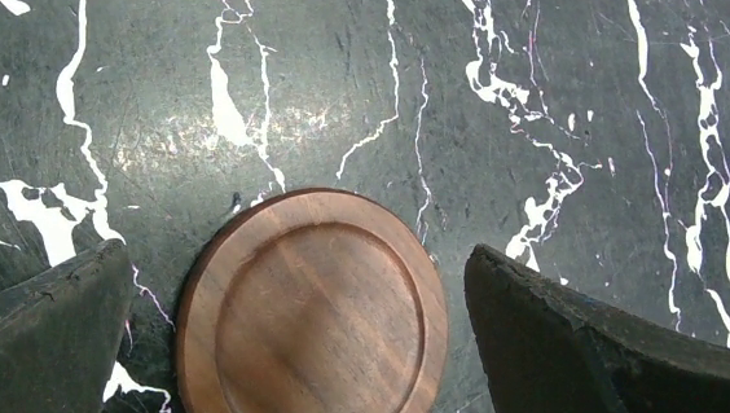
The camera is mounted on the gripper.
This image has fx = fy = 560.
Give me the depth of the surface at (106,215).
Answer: 14.5 centimeters
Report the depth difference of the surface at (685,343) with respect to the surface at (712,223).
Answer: -19.0 centimeters
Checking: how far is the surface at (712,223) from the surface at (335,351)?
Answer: 20.7 centimeters
